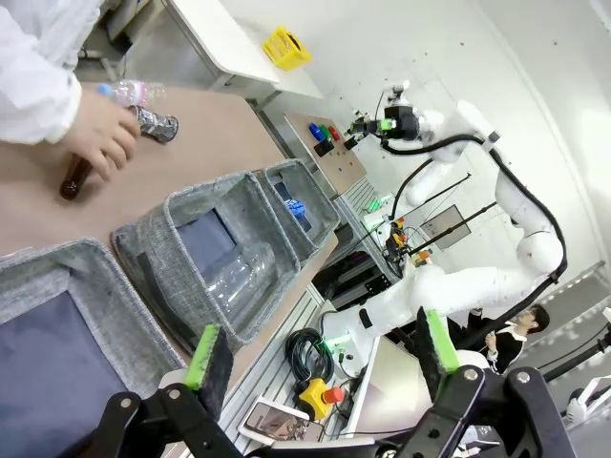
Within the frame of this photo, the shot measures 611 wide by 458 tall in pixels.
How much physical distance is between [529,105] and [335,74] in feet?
6.455

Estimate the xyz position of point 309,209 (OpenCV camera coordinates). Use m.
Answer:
(0.012, -0.074, 1.028)

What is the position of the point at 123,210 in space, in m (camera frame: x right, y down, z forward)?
(-0.280, -0.037, 0.483)

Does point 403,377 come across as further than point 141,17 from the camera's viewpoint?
No

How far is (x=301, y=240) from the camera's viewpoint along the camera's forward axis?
76.8cm

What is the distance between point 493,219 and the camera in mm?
3238

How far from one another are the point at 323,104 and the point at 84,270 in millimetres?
3309

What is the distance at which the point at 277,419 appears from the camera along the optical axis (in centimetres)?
62.6

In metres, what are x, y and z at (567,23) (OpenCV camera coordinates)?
(1.684, -1.359, 1.454)

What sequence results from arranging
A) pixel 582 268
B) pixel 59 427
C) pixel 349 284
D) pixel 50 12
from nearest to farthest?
pixel 59 427, pixel 50 12, pixel 349 284, pixel 582 268

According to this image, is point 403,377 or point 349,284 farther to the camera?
point 349,284

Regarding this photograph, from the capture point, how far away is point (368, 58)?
3048 millimetres

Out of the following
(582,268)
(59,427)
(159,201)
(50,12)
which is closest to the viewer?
(59,427)

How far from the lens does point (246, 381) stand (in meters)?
0.691

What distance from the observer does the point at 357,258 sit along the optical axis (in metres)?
2.731

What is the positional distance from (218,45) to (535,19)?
7.507ft

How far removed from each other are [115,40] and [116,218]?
2.461m

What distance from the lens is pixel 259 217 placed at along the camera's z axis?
66.7cm

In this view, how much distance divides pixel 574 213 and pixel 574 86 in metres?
1.573

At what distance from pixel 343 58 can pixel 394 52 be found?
1.684ft

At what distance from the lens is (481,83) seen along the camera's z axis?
2.808 meters

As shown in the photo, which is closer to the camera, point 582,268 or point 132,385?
point 132,385

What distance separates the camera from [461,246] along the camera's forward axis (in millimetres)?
3424
